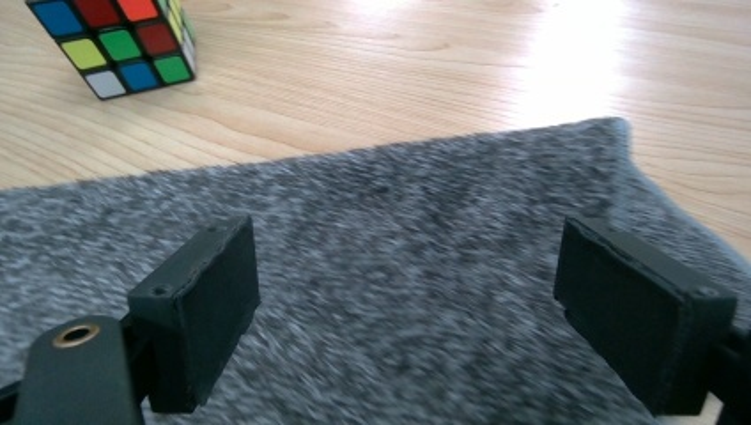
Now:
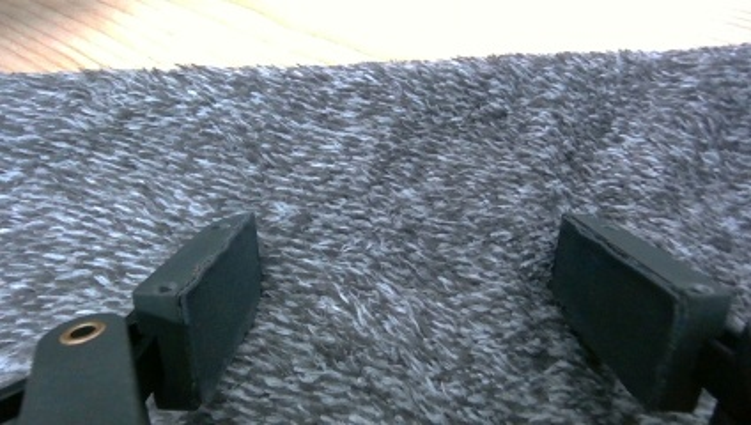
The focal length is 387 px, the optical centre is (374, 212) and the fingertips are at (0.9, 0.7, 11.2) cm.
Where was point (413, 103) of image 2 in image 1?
[317, 187]
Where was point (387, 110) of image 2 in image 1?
[299, 193]
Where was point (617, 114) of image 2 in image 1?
[473, 181]
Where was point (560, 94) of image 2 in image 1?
[427, 172]
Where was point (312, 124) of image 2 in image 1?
[245, 208]
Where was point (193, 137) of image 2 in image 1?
[158, 224]
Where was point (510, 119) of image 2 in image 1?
[391, 192]
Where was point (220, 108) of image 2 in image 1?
[178, 201]
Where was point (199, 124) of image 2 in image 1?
[162, 214]
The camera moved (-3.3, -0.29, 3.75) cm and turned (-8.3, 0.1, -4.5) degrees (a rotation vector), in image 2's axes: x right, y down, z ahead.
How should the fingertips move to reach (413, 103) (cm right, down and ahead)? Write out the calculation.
Same point in image 1: (317, 187)
Lens distortion: small
With the camera's turn undone = (317, 187) rotated by (8.3, -0.1, 4.5) degrees = (320, 125)
Parallax in x = 320 - 413 = -93 px
Pixels from centre = 320 - 374 = -54 px
Depth = (focal length * move right - pixels from centre * move ahead) / parallax = (387 * (-3.3) - (-54) * 3.75) / (-93) = (-1277.1 - (-202.5)) / (-93) = -1074.6 / (-93) = 11.6 cm
Right of the camera = (x - centre x) * depth / focal length = (413 - 374) * 11.6 / 387 = 1.2 cm
Down from the camera = (y - centre y) * depth / focal length = (103 - 212) * 11.6 / 387 = -3.3 cm
Offset = (right, down, depth) - fingertips = (1.2, -3.3, 11.6) - (0.9, 0.7, 11.2) = (0.3, -4.0, 0.4) cm
Would closing now pinch that exact spot? no
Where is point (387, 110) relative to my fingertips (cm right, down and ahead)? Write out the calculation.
Same point in image 1: (299, 193)
Lens distortion: small
With the camera's turn undone = (299, 193) rotated by (8.3, -0.1, 4.5) degrees = (301, 130)
Parallax in x = 301 - 387 = -86 px
Pixels from centre = 301 - 374 = -73 px
Depth = (focal length * move right - pixels from centre * move ahead) / parallax = (387 * (-3.3) - (-73) * 3.75) / (-86) = (-1277.1 - (-273.75)) / (-86) = -1003.35 / (-86) = 11.7 cm
Right of the camera = (x - centre x) * depth / focal length = (387 - 374) * 11.7 / 387 = 0.4 cm
Down from the camera = (y - centre y) * depth / focal length = (110 - 212) * 11.7 / 387 = -3.1 cm
Offset = (right, down, depth) - fingertips = (0.4, -3.1, 11.7) - (0.9, 0.7, 11.2) = (-0.5, -3.8, 0.5) cm
Would closing now pinch that exact spot? no
